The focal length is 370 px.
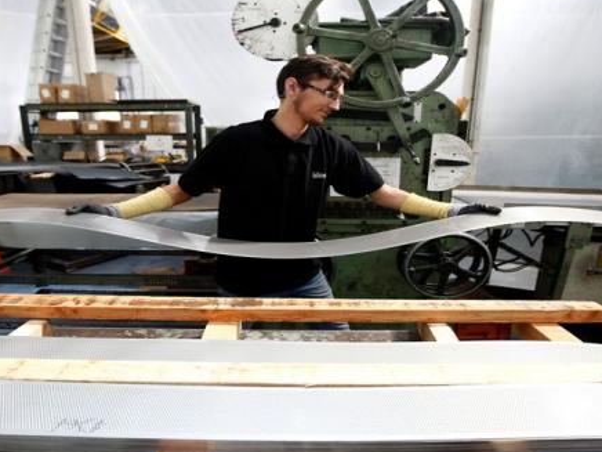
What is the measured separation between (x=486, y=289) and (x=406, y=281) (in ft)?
4.43

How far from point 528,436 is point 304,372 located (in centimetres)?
36

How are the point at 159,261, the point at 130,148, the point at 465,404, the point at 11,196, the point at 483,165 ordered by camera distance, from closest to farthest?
the point at 465,404
the point at 11,196
the point at 159,261
the point at 483,165
the point at 130,148

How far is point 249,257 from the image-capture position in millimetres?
1235

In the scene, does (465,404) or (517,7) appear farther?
(517,7)

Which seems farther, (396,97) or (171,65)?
(171,65)

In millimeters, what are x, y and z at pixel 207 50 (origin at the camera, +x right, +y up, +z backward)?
(-970, 1834, -3767)

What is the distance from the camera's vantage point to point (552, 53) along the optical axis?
135 inches

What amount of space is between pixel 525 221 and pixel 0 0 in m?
5.44

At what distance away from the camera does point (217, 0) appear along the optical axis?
3.56 metres

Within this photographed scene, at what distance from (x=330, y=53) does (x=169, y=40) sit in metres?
2.98

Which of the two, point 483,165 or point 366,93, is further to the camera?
point 483,165

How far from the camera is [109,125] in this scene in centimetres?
338

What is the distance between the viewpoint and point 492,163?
381cm

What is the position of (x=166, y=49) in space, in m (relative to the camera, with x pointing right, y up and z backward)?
(-1.41, 1.86, -3.80)

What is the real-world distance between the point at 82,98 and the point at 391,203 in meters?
3.32

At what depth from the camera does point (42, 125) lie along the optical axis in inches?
134

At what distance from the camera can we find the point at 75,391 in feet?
2.04

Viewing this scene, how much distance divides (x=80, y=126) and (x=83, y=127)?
4cm

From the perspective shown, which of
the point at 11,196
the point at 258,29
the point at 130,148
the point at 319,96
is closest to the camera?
the point at 319,96

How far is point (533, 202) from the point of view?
211 cm

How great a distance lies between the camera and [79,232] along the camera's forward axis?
4.95 ft

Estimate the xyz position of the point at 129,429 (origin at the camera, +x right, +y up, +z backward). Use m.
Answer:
(-0.26, -0.30, -0.56)
